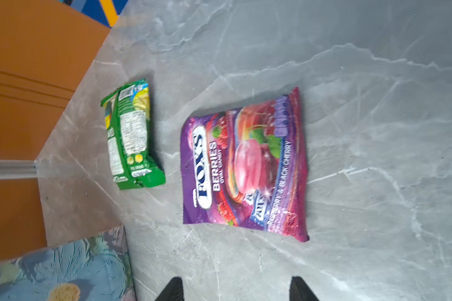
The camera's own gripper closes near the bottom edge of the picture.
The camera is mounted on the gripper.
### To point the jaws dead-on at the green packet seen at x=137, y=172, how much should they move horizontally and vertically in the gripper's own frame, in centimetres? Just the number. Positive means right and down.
(-15.5, 6.1)

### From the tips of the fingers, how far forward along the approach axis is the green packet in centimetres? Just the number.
23.2

